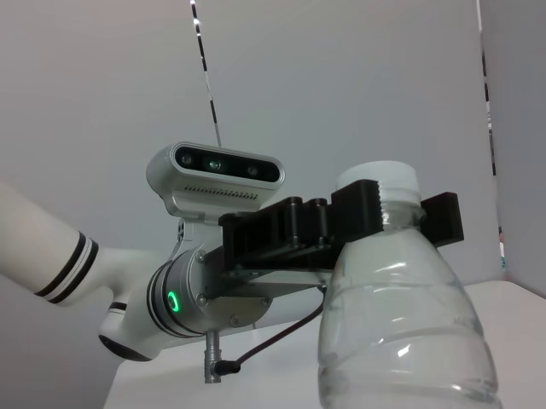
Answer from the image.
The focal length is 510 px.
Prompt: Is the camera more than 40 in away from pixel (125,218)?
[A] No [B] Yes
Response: [A]

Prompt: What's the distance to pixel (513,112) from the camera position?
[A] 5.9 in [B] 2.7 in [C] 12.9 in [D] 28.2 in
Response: [D]

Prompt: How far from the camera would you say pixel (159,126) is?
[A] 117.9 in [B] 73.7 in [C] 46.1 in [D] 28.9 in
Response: [D]

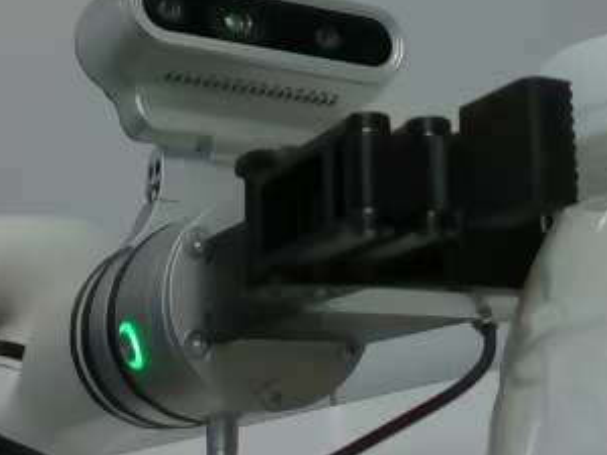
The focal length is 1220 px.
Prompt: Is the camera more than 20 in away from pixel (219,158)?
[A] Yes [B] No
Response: [B]

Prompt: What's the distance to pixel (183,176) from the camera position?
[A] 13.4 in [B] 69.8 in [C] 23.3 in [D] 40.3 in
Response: [A]

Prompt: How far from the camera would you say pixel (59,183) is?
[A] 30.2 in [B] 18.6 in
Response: [A]

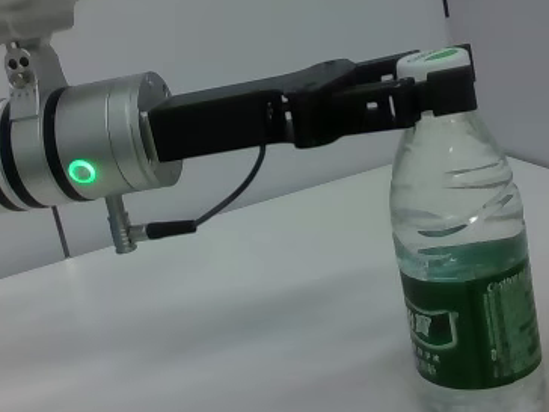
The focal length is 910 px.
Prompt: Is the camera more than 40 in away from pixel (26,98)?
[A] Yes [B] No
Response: [B]

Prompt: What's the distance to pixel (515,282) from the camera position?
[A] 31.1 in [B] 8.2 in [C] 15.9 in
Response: [C]

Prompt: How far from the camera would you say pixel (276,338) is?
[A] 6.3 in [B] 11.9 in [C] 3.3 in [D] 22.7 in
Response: [D]

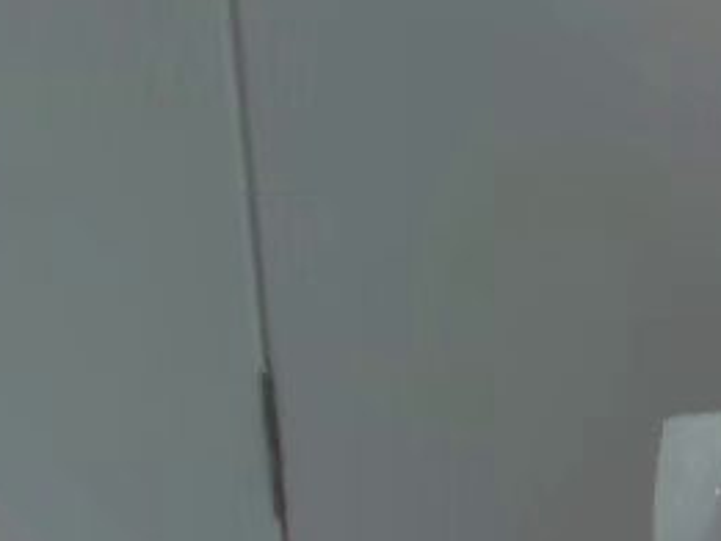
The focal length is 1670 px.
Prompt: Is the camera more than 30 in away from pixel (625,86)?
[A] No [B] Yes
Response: [A]

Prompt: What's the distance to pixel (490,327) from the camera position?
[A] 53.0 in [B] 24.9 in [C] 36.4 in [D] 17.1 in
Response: [D]

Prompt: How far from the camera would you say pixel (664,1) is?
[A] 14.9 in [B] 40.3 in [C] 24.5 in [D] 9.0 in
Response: [A]

